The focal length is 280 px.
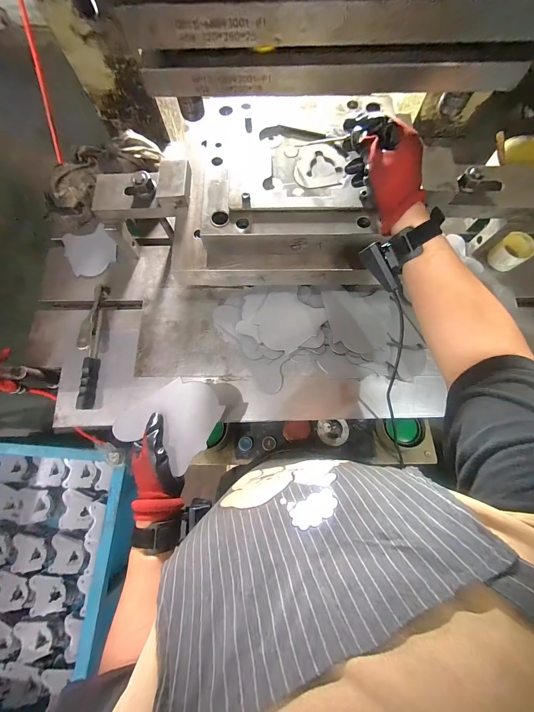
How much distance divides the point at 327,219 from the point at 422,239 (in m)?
0.163

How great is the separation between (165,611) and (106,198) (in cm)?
62.1

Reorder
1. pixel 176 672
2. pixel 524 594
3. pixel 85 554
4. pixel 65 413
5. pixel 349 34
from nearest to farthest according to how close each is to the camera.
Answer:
pixel 524 594 → pixel 176 672 → pixel 349 34 → pixel 65 413 → pixel 85 554

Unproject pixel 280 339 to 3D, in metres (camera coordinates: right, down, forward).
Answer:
(0.026, -0.031, 0.538)

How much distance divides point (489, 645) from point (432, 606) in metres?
0.027

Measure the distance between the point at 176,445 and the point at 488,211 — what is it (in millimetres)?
684

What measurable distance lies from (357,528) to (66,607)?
148.5cm

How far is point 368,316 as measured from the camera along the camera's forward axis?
53.2 centimetres

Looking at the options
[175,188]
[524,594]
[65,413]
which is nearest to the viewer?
[524,594]

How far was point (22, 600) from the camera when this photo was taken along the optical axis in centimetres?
113.4

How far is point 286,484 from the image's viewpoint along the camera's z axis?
0.960ft

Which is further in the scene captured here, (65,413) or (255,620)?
(65,413)

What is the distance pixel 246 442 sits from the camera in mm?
594

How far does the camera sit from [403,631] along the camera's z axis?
0.164 metres

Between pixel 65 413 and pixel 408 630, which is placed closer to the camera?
pixel 408 630

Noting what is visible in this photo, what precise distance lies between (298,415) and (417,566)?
1.189ft

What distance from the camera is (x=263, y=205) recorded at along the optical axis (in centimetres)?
43.0

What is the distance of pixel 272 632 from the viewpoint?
0.606ft

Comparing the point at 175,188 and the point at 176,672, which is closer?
the point at 176,672

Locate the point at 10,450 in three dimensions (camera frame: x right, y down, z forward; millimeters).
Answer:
(-951, 351, 1032)

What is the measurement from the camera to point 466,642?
15.3 cm

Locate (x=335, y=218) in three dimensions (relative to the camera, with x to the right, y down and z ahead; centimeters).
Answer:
(10.8, -21.6, 43.7)

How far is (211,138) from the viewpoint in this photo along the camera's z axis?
47.5cm
